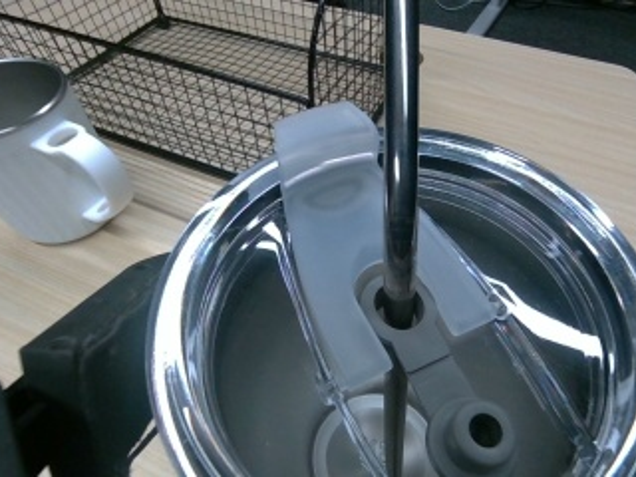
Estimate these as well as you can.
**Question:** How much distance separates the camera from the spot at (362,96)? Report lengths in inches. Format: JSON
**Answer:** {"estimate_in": 16.8}

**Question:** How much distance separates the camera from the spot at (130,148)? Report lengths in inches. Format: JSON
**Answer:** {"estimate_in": 15.7}

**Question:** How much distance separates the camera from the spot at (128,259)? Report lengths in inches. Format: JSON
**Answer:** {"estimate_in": 12.7}

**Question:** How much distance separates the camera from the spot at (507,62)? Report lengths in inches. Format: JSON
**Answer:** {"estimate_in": 18.1}

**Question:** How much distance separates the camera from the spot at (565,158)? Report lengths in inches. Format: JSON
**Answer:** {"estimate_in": 14.3}

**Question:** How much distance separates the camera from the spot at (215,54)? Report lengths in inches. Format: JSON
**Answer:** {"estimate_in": 19.3}

